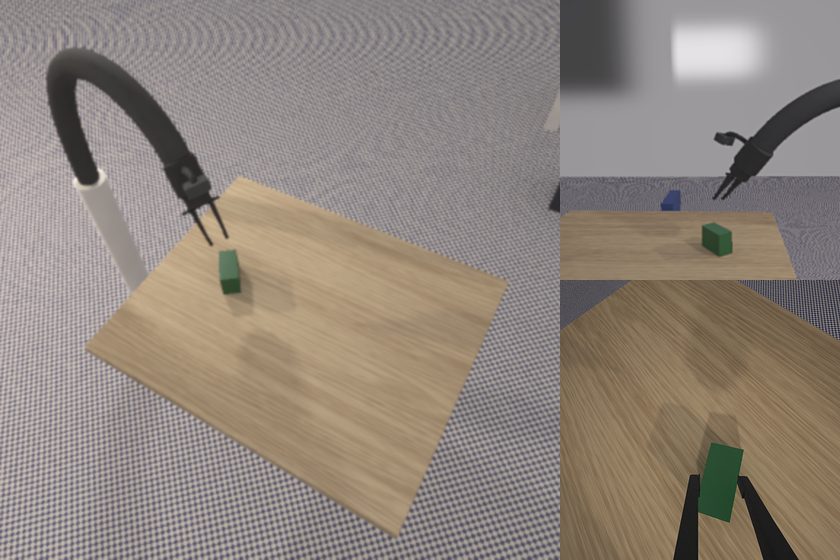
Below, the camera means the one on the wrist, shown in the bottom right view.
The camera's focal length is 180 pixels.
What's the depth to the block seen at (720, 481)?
0.214 metres
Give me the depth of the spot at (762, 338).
0.346 metres
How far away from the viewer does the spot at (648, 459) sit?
0.305 metres
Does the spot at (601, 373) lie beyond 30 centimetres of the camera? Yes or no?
yes
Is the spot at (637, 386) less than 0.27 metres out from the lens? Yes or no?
no
